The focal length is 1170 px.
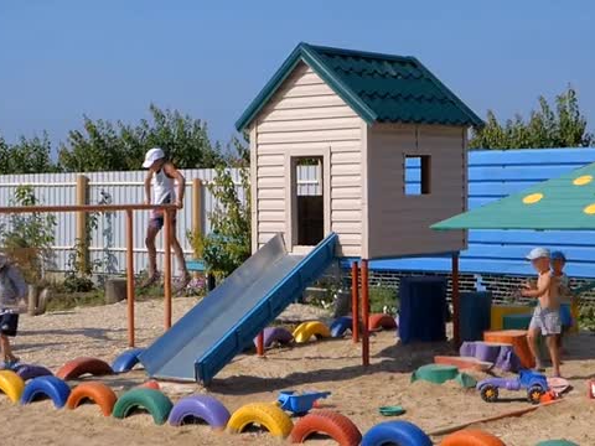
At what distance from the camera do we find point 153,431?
838 centimetres

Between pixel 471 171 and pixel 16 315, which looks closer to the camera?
pixel 16 315

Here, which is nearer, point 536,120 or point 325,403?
point 325,403

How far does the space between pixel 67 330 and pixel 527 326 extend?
5.92 meters

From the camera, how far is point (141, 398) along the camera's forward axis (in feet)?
28.8

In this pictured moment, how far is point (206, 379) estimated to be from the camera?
9831 millimetres

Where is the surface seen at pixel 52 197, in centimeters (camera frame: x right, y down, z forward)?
(-497, -52, 2389)

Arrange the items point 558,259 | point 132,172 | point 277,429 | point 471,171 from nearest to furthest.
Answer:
point 277,429
point 558,259
point 471,171
point 132,172

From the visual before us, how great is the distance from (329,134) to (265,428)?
3.92 m

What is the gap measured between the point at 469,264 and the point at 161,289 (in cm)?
528

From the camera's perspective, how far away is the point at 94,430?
8462 mm

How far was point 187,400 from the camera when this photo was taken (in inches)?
335

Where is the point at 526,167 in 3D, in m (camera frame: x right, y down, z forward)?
(3.05, -0.74, 15.56)

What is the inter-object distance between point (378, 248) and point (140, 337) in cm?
376

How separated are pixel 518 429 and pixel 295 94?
473 centimetres

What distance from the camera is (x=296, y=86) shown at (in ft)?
37.8

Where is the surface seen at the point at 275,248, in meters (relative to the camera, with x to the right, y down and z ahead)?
(-0.22, 0.25, 11.63)

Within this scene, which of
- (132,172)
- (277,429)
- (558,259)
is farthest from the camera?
(132,172)

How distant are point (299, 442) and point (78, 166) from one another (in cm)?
2597

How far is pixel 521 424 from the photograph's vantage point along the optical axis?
813cm

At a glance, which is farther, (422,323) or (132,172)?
(132,172)

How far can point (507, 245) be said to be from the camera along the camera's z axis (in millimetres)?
15717

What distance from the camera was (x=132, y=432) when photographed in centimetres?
835
